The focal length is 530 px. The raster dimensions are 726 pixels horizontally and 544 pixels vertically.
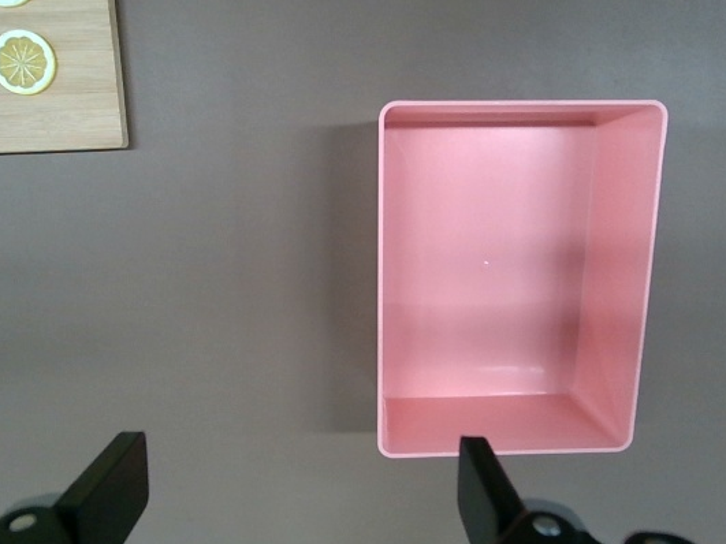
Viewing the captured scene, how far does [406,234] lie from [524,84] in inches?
7.52

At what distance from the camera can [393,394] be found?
595mm

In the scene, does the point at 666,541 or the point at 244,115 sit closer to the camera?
the point at 666,541

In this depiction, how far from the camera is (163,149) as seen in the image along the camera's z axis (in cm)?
52.1

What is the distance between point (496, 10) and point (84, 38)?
39.9cm

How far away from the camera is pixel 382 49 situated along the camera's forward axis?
1.684 feet

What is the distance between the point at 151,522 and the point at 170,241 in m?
0.336

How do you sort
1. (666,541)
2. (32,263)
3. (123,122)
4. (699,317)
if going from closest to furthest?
(666,541) < (123,122) < (32,263) < (699,317)

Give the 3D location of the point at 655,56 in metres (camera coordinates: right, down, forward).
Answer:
(0.293, -0.216, 0.530)

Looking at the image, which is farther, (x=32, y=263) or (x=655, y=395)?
(x=655, y=395)

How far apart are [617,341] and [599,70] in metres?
0.270

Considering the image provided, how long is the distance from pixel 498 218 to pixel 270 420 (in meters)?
0.334

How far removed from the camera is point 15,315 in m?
0.549

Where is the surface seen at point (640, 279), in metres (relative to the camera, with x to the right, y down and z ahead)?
(0.251, 0.007, 0.486)

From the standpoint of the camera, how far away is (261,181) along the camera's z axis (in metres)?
0.535

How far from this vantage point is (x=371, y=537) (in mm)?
637

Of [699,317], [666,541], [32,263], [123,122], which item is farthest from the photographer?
[699,317]

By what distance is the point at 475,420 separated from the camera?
55.3 cm

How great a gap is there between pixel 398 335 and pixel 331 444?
15.0 centimetres

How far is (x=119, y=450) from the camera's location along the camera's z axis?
13.4cm

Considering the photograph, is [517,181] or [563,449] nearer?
[563,449]

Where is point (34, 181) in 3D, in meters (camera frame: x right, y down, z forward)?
(-0.334, -0.092, 0.519)

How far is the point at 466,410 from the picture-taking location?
1.875 ft
